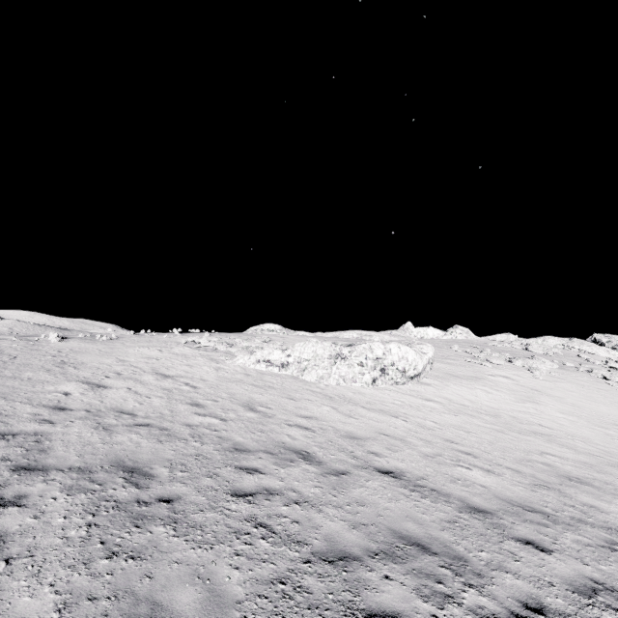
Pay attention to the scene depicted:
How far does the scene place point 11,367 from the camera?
13.0 metres

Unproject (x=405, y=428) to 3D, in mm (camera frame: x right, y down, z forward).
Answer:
(3838, 4764, 12344)

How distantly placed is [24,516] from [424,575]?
588 cm

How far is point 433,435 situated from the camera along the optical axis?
12.0 metres

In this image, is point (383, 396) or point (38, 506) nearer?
point (38, 506)

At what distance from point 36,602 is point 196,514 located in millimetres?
2219

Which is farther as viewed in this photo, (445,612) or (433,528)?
(433,528)

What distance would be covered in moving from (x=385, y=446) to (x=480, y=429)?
6310 millimetres

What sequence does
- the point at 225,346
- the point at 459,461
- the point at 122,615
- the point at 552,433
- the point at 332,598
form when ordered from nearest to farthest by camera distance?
the point at 122,615 < the point at 332,598 < the point at 459,461 < the point at 552,433 < the point at 225,346

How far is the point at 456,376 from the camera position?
22.1 m

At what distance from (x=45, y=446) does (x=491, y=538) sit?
371 inches

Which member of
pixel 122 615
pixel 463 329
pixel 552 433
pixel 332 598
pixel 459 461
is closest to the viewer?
pixel 122 615

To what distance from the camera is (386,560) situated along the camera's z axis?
4750 mm

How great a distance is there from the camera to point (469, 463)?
9781 millimetres

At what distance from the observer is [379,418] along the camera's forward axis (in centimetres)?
1302

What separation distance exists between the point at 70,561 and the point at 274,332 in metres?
34.3

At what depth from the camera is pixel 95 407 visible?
9844mm

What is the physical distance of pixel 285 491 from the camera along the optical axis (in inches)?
249

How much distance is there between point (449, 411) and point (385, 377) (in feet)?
12.7

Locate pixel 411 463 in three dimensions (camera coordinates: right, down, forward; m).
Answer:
(3.03, 4.56, 9.09)

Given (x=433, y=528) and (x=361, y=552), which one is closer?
(x=361, y=552)

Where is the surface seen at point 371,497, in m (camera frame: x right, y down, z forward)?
(1.35, 4.10, 6.71)

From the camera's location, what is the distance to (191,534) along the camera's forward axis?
4.64 m
